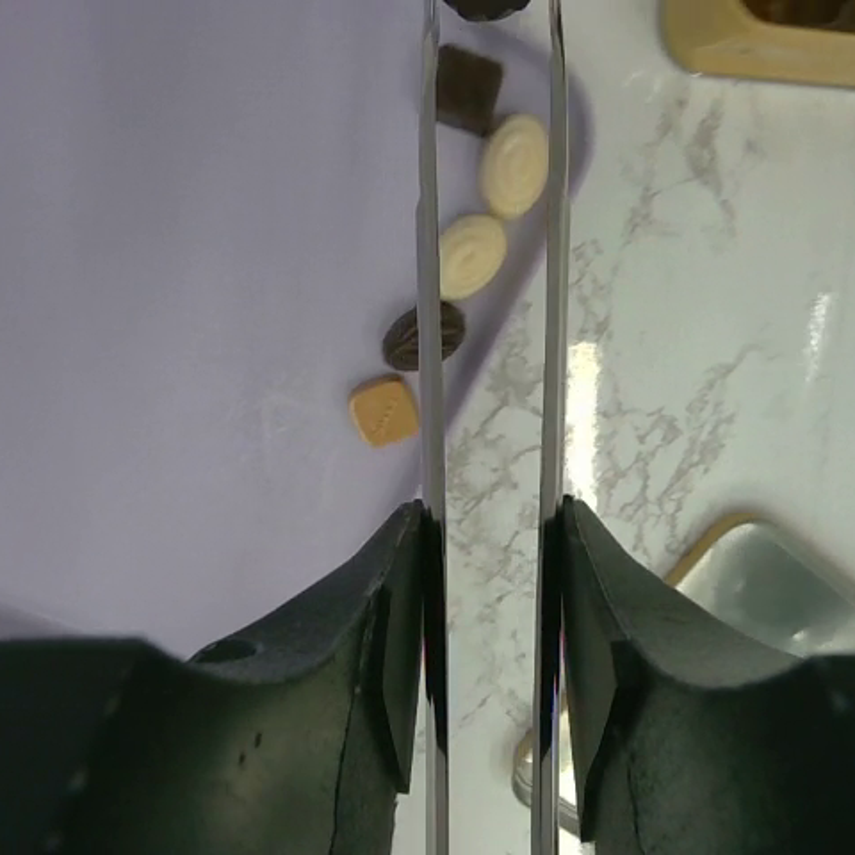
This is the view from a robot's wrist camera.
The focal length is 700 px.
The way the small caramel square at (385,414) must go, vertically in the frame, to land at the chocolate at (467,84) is up.
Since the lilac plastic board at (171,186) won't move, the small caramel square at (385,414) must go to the left in the image to meet it.
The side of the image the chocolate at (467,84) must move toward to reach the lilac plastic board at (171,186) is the left.
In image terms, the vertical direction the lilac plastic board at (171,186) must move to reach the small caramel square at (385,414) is down.
